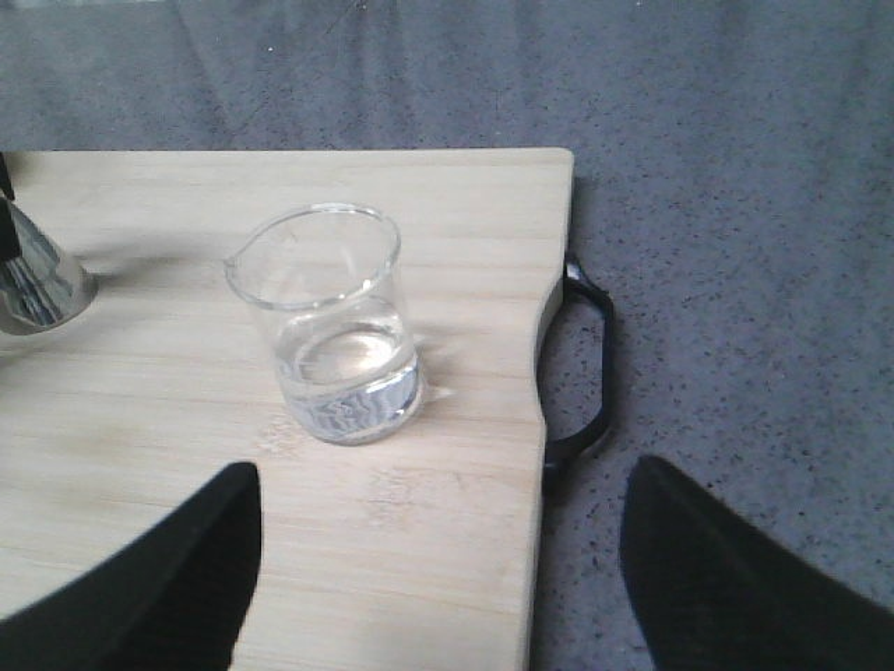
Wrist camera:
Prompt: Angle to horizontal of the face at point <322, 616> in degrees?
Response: 1

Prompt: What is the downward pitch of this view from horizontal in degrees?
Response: 42

